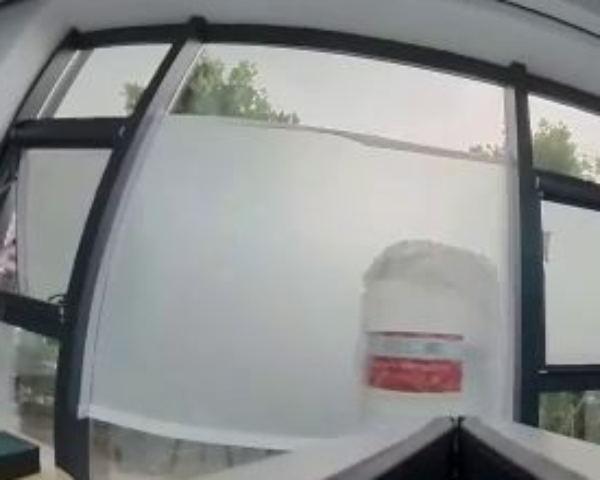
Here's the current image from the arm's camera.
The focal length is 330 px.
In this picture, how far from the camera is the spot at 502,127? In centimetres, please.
That's 128.2 centimetres.
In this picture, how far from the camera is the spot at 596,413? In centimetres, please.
That's 84.5 centimetres.
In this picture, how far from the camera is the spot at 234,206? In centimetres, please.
That's 135.0 centimetres.
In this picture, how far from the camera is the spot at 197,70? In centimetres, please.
That's 165.2 centimetres.
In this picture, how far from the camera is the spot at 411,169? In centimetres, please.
That's 127.2 centimetres.
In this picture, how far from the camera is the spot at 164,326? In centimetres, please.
That's 125.5 centimetres.
